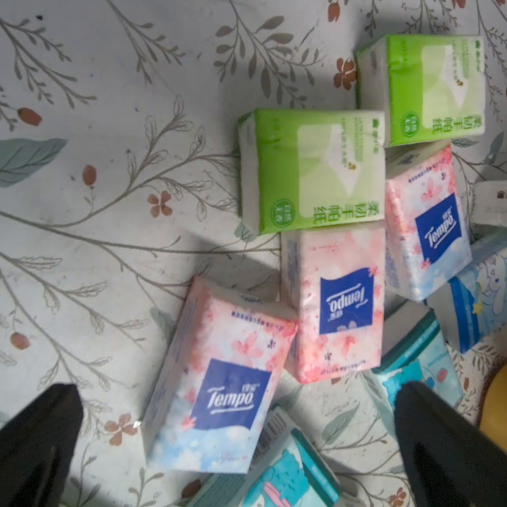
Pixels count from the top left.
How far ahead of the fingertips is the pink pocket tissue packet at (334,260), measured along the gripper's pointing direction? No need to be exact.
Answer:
About 7 cm.
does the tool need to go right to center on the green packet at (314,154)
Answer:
Yes
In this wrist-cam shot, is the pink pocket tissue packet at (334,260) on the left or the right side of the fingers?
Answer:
Right!
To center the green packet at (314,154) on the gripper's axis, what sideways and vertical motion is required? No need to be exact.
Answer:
Right: 4 cm, up: 4 cm.
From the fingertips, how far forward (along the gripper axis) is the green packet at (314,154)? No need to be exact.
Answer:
Approximately 9 cm.
